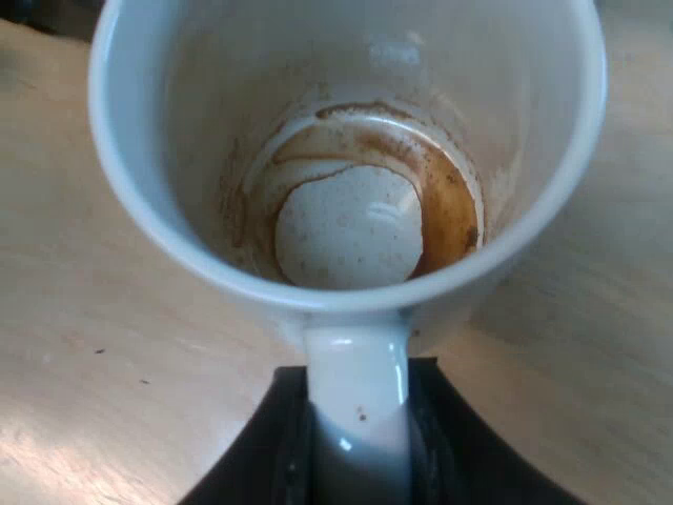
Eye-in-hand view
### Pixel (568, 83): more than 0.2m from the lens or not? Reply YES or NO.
NO

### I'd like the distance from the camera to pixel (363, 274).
Maybe 0.170m.

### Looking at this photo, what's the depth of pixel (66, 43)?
0.344m, roughly.

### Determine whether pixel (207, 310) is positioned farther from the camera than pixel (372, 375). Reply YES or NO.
YES

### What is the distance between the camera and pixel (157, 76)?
0.116m or so.

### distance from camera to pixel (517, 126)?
It's roughly 0.131m from the lens.

